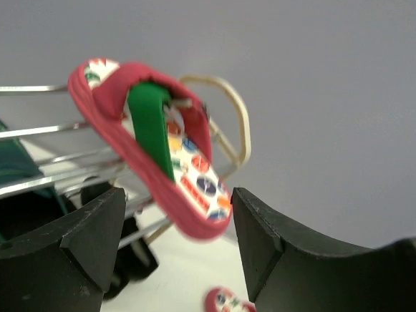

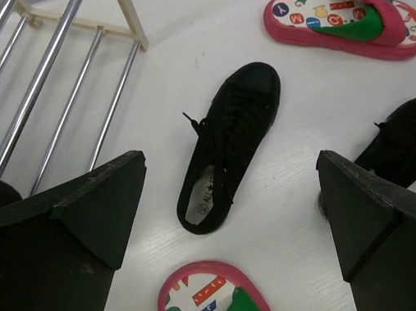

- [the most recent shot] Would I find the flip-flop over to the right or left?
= right
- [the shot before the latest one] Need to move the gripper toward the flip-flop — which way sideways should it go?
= left
